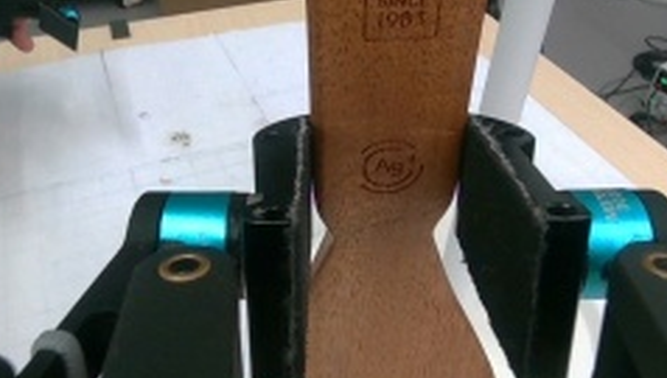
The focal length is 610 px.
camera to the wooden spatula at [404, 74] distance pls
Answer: 9.1 cm
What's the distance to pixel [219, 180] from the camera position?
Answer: 49.1 cm
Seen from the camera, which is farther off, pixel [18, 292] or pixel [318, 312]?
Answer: pixel [18, 292]
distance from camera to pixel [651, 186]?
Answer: 52.4 cm
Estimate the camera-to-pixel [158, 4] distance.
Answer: 204.4 cm
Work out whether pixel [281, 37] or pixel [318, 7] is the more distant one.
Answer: pixel [281, 37]
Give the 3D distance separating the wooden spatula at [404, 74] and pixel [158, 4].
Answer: 213.9 cm
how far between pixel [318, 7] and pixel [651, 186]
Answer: 51.7 cm
